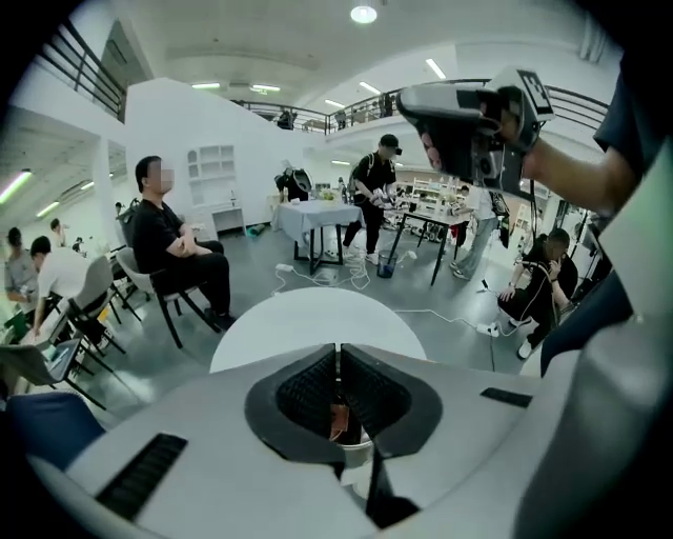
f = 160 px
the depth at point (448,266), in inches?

91.5 inches

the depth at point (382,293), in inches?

70.2 inches

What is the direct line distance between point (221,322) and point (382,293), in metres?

1.688 metres

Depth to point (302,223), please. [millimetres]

1538 millimetres

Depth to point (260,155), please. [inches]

134.6 inches

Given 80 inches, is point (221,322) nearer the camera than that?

yep

